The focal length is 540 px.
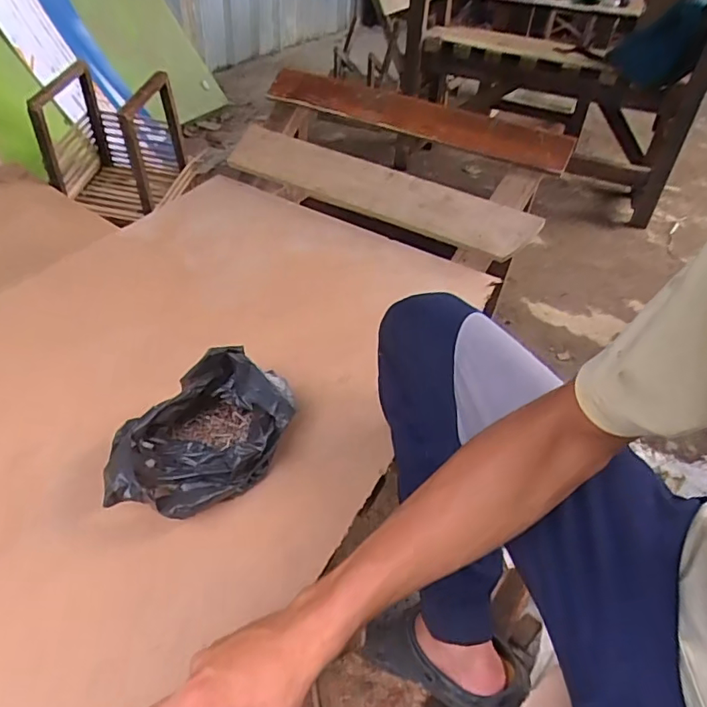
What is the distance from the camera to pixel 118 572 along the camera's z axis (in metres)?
0.527

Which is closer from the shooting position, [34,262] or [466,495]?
[466,495]

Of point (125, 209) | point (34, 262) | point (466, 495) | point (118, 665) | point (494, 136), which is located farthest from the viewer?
point (125, 209)

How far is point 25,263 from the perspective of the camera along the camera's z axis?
1.346 m

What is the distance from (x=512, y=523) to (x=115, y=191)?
1.578 m

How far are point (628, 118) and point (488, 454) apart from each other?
86.59 inches

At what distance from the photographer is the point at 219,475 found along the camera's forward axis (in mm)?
552

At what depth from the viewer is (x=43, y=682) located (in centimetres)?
46.7

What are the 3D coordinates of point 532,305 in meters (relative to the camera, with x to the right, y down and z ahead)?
(0.506, -0.135, 1.516)

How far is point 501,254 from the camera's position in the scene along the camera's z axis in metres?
0.965

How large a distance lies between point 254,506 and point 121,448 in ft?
0.490

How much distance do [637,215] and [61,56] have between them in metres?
1.975

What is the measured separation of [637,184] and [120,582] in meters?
2.221

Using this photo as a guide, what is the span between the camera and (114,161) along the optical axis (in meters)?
1.596

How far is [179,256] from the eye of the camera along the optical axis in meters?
0.927

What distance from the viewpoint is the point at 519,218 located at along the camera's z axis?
0.994 metres

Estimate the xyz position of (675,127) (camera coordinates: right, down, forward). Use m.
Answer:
(1.129, -0.791, 1.881)

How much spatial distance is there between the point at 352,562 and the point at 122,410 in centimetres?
42.6

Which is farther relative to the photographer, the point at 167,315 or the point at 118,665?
the point at 167,315

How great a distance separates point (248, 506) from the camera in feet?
1.877

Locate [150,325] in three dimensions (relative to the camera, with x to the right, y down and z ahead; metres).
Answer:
(-0.299, -0.041, 0.792)

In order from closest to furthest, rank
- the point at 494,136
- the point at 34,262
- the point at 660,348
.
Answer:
the point at 660,348 → the point at 494,136 → the point at 34,262

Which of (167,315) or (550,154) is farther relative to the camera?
(550,154)
